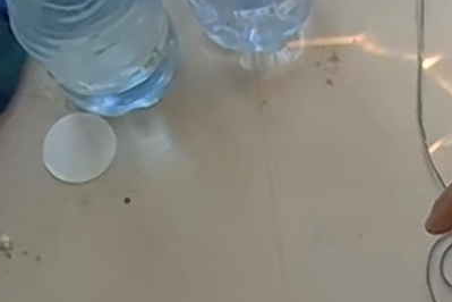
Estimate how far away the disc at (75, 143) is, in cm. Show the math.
Edges: (42, 148), (116, 148)
Actual size ≈ 14.4 cm
Size in the image = 116 - 42 = 74 px
Focal length ≈ 710 px
Distance = focal length × actual size / size in the image = 710 × 14.4 / 74 = 138.2 cm
